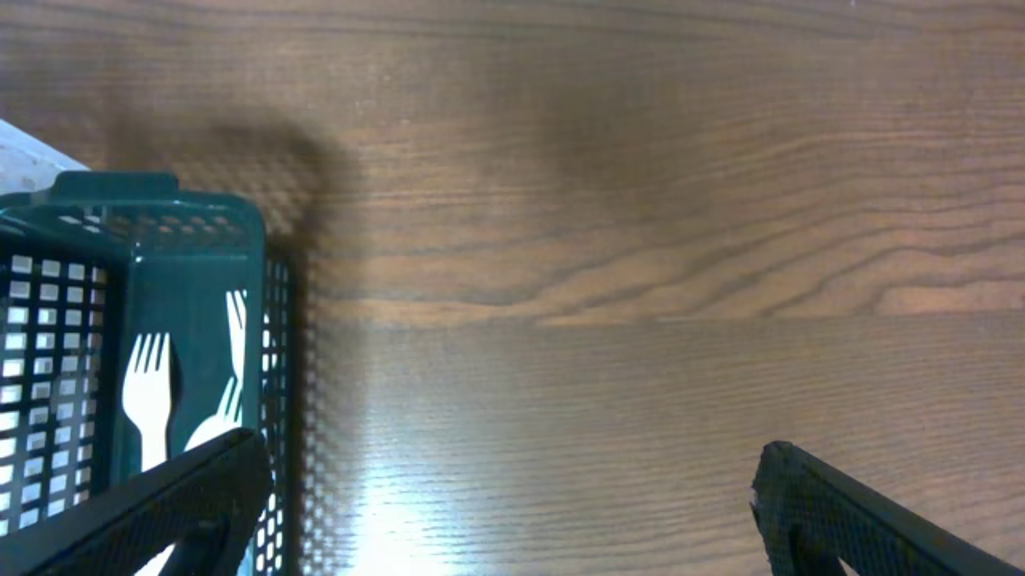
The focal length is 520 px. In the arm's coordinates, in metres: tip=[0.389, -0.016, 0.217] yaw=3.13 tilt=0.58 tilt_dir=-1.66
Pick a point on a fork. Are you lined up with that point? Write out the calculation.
Fork: at (148, 375)
Where the gripper would land: (490, 396)
Error right in the image ≈ -0.201 m
Error up in the image ≈ 0.012 m
Image right, in the arm's axes = (cos(yaw), sin(yaw)) = (cos(3.13), sin(3.13)) = (-1.000, 0.012)
Image up, in the arm's axes = (-sin(yaw), cos(yaw)) = (-0.012, -1.000)
Move = error right * image right + error up * image up = -0.201 * (-1.000, 0.012) + 0.012 * (-0.012, -1.000) = (0.201, -0.014) m
Target = tip + move = (0.389, -0.016) + (0.201, -0.014) = (0.590, -0.030) m
Length of the move = sqrt(0.201^2 + (-0.014)^2) = 0.201 m
Lined up (within 0.02 m)? 0.201 >= 0.02, so no
